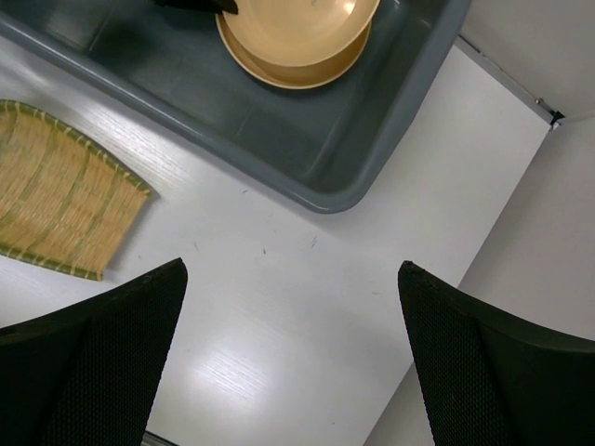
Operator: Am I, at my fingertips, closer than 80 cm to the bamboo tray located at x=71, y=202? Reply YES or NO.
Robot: YES
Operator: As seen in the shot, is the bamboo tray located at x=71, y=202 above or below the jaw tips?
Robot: above
